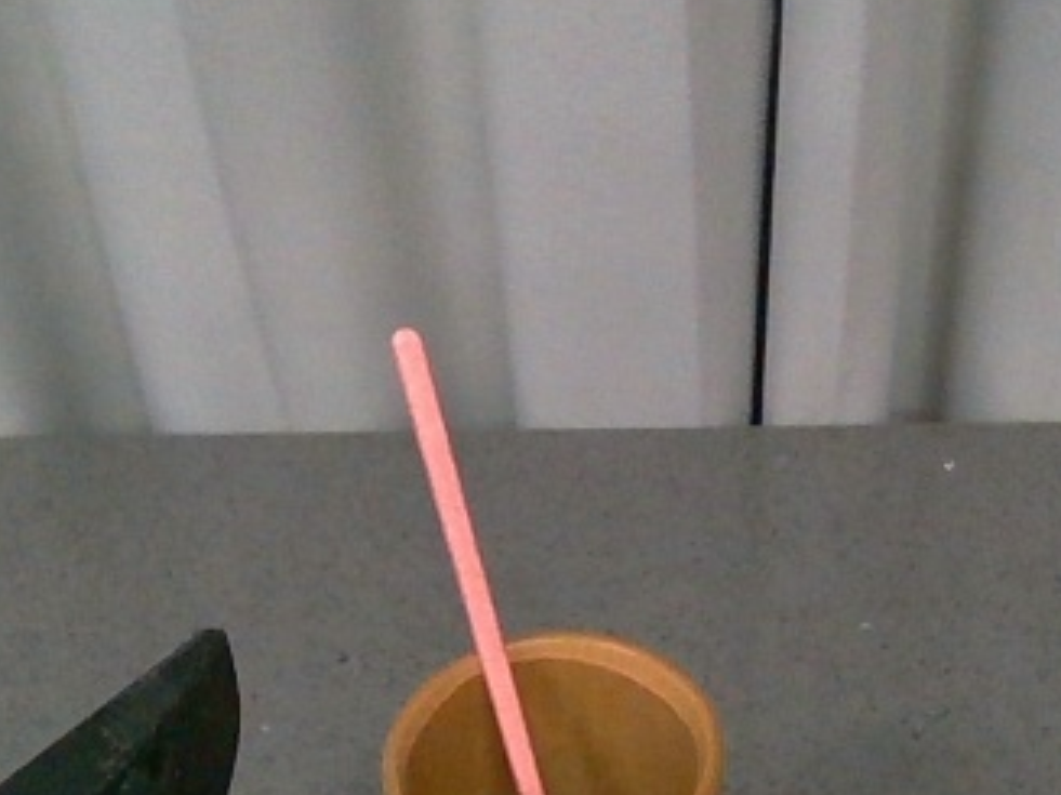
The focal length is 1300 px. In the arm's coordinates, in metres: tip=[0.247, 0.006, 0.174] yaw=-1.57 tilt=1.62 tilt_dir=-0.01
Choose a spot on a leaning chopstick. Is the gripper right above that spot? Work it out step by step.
Leaning chopstick: pixel (472, 588)
Going straight down, the gripper lands: below the picture
Offset right in the picture ≈ -0.054 m
Offset up in the picture ≈ 0.187 m
Picture right, in the arm's axes = (cos(yaw), sin(yaw)) = (cos(-1.57), sin(-1.57)) = (0.001, -1.000)
Picture up, in the arm's axes = (-sin(yaw), cos(yaw)) = (1.000, 0.001)
Move = offset right * picture right + offset up * picture up = -0.054 * (0.001, -1.000) + 0.187 * (1.000, 0.001) = (0.187, 0.054) m
New position = tip + move = (0.247, 0.006) + (0.187, 0.054) = (0.434, 0.060) m
Length of the move = sqrt(0.187^2 + 0.054^2) = 0.195 m
Lined up (within 0.02 m)? 0.195 >= 0.02, so no
